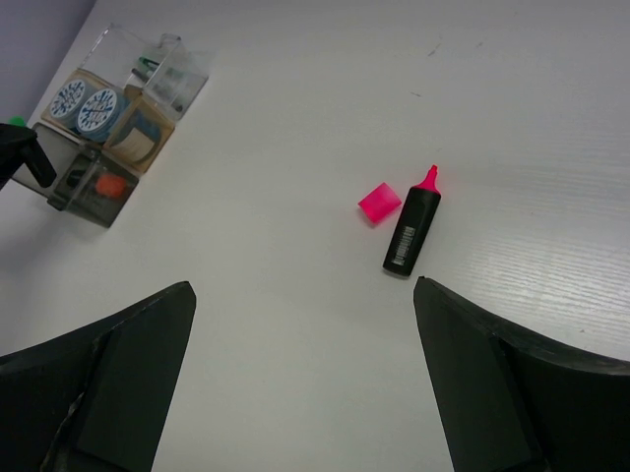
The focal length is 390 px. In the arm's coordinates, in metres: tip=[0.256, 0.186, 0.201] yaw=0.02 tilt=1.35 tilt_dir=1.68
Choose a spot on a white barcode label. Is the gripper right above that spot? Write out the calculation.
White barcode label: at (408, 233)
Where the gripper would land: (397, 358)
Error right in the image ≈ 0.022 m
Error up in the image ≈ 0.095 m
Image right, in the arm's axes = (cos(yaw), sin(yaw)) = (cos(0.02), sin(0.02)) = (1.000, 0.020)
Image up, in the arm's axes = (-sin(yaw), cos(yaw)) = (-0.020, 1.000)
Move = error right · image right + error up · image up = 0.022 · (1.000, 0.020) + 0.095 · (-0.020, 1.000) = (0.020, 0.095) m
Goal = tip + move = (0.256, 0.186) + (0.020, 0.095) = (0.276, 0.281) m
Distance to move = √(0.020² + 0.095²) = 0.097 m
Lined up (within 0.02 m)? 0.097 ≥ 0.02, so no
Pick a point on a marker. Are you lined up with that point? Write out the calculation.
Marker: at (423, 197)
Where the gripper would land: (397, 358)
Error right in the image ≈ 0.038 m
Error up in the image ≈ 0.123 m
Image right, in the arm's axes = (cos(yaw), sin(yaw)) = (cos(0.02), sin(0.02)) = (1.000, 0.020)
Image up, in the arm's axes = (-sin(yaw), cos(yaw)) = (-0.020, 1.000)
Move = error right · image right + error up · image up = 0.038 · (1.000, 0.020) + 0.123 · (-0.020, 1.000) = (0.036, 0.124) m
Goal = tip + move = (0.256, 0.186) + (0.036, 0.124) = (0.292, 0.310) m
Distance to move = √(0.036² + 0.124²) = 0.129 m
Lined up (within 0.02 m)? 0.129 ≥ 0.02, so no
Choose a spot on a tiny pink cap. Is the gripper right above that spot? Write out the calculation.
Tiny pink cap: at (381, 201)
Where the gripper would land: (397, 358)
Error right in the image ≈ 0.003 m
Error up in the image ≈ 0.130 m
Image right, in the arm's axes = (cos(yaw), sin(yaw)) = (cos(0.02), sin(0.02)) = (1.000, 0.020)
Image up, in the arm's axes = (-sin(yaw), cos(yaw)) = (-0.020, 1.000)
Move = error right · image right + error up · image up = 0.003 · (1.000, 0.020) + 0.130 · (-0.020, 1.000) = (0.000, 0.130) m
Goal = tip + move = (0.256, 0.186) + (0.000, 0.130) = (0.256, 0.316) m
Distance to move = √(0.000² + 0.130²) = 0.130 m
Lined up (within 0.02 m)? 0.130 ≥ 0.02, so no
